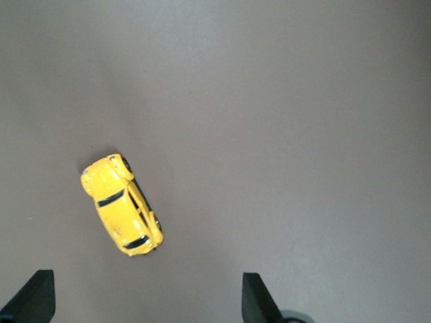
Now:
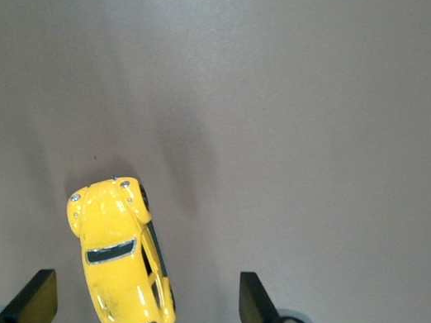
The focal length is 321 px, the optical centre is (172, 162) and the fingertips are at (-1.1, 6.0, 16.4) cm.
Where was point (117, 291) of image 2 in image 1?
[119, 219]
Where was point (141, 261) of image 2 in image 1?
[129, 200]
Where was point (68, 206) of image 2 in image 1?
[82, 178]
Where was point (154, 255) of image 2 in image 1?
[139, 197]
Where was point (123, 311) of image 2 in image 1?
[125, 230]
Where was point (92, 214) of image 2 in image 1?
[96, 180]
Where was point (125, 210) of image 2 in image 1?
[115, 173]
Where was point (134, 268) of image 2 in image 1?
[126, 205]
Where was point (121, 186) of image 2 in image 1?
[110, 160]
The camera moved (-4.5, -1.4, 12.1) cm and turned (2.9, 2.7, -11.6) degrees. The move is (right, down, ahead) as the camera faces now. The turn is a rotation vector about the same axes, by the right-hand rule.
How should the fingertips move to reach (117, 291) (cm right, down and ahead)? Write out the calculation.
In image 1: (119, 219)
Lens distortion: small
Corrected for the turn = (119, 219) rotated by (-2.9, -2.7, 11.6) degrees = (91, 223)
Parallax in y = 223 - 291 = -68 px
Pixels from centre = 223 - 162 = 61 px
Depth = (focal length × move down - pixels from centre × move ahead) / parallax = (321 × (-1.4) - 61 × 12.1) / (-68) = (-449.4 - 738.1) / (-68) = -1187.5 / (-68) = 17.5 cm
Right of the camera = (x - centre x) × depth / focal length = (117 - 172) × 17.5 / 321 = -3.0 cm
Down from the camera = (y - centre y) × depth / focal length = (291 - 162) × 17.5 / 321 = 7.0 cm
Offset = (right, down, depth) - fingertips = (-3.0, 7.0, 17.5) - (-1.1, 6.0, 16.4) = (-1.9, 1.0, 1.1) cm
Would the fingertips close on that exact spot? maybe
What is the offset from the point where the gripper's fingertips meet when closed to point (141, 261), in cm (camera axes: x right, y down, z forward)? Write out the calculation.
In image 1: (129, 200)
Lens distortion: small
Corrected for the turn = (129, 200) rotated by (-2.9, -2.7, 11.6) degrees = (105, 206)
Parallax in y = 206 - 261 = -55 px
Pixels from centre = 206 - 162 = 44 px
Depth = (focal length × move down - pixels from centre × move ahead) / parallax = (321 × (-1.4) - 44 × 12.1) / (-55) = (-449.4 - 532.4) / (-55) = -981.8 / (-55) = 17.9 cm
Right of the camera = (x - centre x) × depth / focal length = (141 - 172) × 17.9 / 321 = -1.7 cm
Down from the camera = (y - centre y) × depth / focal length = (261 - 162) × 17.9 / 321 = 5.5 cm
Offset = (right, down, depth) - fingertips = (-1.7, 5.5, 17.9) - (-1.1, 6.0, 16.4) = (-0.6, -0.5, 1.5) cm
Would the fingertips close on that exact spot? maybe
